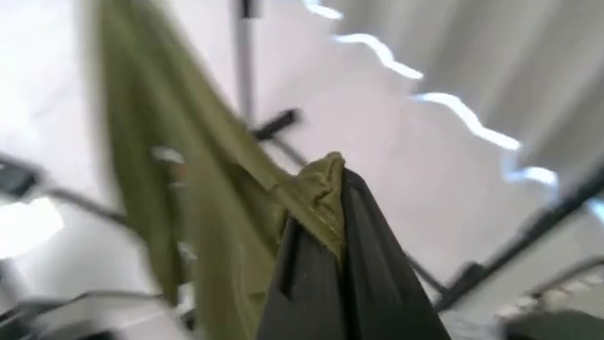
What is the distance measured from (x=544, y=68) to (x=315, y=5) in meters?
0.94

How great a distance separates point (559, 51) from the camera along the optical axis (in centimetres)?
109.7

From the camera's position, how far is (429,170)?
1286mm

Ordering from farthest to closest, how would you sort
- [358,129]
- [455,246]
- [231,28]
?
1. [231,28]
2. [358,129]
3. [455,246]

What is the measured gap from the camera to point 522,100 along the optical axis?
124.5 centimetres

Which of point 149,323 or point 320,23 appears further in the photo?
point 320,23

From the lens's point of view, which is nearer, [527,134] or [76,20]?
[527,134]

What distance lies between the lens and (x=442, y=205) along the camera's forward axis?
3.978 feet

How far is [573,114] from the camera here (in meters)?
1.09

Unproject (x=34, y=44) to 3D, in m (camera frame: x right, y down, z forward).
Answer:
(-0.976, -0.457, 1.465)

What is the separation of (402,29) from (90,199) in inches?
45.90

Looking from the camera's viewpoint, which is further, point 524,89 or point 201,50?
point 201,50

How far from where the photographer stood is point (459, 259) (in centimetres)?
111.2

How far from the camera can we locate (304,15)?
170.2 cm

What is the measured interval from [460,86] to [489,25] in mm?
234

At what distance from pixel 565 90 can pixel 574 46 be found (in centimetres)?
11.5

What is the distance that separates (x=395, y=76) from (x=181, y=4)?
916 millimetres

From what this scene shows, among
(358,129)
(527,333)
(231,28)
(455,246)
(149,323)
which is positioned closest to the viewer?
(149,323)

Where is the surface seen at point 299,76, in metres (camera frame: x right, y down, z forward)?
(-0.010, -0.337, 1.489)

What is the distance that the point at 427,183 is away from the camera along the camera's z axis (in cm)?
125.8

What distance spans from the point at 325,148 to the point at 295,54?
1.518 feet

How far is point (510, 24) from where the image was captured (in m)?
1.16

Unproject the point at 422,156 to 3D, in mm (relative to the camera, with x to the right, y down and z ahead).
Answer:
(387, -41, 1318)
